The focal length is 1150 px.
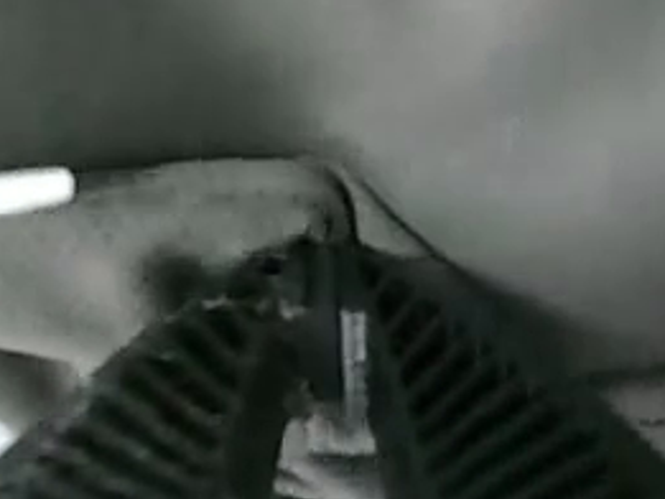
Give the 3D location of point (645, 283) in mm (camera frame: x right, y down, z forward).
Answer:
(33, 4, 123)

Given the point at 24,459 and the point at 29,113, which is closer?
the point at 24,459

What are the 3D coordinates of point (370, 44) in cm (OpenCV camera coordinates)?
(0.4, -2.1, 11.6)

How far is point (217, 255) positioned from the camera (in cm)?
13.8

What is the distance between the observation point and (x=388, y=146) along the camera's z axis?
4.88 inches

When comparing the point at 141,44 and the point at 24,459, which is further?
the point at 141,44

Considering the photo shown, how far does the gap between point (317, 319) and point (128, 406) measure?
23 mm

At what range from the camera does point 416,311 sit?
118mm

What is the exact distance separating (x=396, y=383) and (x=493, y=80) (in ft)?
0.102

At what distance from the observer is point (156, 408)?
105 millimetres

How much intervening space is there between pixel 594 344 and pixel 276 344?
38 millimetres

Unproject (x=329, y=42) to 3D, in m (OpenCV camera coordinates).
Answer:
(0.000, -0.021, 0.118)

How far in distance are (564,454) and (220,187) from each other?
53 millimetres

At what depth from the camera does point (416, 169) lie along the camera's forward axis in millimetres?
124

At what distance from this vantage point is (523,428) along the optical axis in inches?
4.06

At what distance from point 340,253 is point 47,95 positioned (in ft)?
0.127

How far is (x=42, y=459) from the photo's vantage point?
100 millimetres

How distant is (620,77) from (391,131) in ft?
0.085

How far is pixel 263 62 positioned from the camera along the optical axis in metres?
0.123

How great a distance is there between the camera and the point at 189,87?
128mm
